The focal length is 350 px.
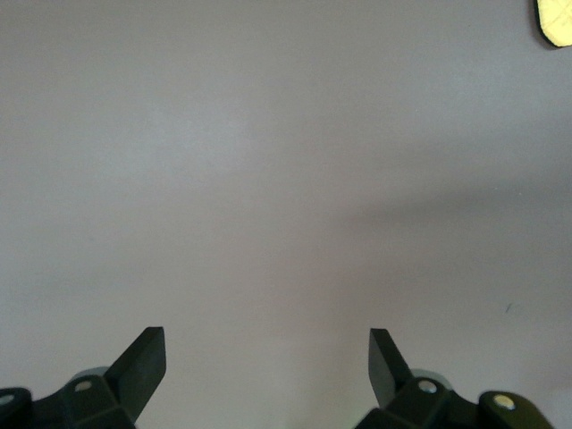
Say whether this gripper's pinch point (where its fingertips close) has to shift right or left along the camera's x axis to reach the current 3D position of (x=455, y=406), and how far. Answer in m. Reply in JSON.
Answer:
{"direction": "right", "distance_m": 0.060}

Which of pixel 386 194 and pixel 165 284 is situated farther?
pixel 165 284

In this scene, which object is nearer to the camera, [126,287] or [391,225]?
[391,225]

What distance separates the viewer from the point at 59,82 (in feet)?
1.831

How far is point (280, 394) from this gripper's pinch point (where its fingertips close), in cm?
56.7

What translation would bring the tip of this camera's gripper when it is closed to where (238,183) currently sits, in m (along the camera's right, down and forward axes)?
(-0.074, -0.120, 0.413)

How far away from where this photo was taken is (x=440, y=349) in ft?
2.054

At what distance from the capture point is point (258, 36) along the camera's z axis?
0.529 metres

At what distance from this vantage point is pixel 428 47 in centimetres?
52.2

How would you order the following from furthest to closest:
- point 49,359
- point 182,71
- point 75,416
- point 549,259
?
point 49,359
point 549,259
point 182,71
point 75,416

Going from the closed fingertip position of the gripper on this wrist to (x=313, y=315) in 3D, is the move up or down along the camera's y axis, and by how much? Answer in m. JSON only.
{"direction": "down", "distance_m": 0.113}

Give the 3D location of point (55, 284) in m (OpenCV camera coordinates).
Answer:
(-0.430, 0.123, 0.634)

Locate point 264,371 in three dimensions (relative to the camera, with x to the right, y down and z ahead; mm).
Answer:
(-47, 289, 651)

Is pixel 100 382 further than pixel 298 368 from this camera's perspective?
No

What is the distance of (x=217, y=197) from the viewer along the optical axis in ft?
1.917

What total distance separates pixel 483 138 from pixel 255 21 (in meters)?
0.400

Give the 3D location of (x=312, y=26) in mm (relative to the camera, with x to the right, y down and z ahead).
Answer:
(36, -291, 522)

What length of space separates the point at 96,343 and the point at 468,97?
78.6 cm

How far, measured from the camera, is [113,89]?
0.556 m

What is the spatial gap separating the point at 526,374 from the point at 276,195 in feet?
1.844

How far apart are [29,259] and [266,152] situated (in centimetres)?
47.9

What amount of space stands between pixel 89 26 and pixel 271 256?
1.534 feet

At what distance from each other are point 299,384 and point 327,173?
400 mm

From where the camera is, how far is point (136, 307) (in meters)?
0.636

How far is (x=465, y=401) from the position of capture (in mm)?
107

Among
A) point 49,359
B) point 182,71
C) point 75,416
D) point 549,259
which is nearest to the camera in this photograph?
point 75,416

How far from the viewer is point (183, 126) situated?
56.3cm
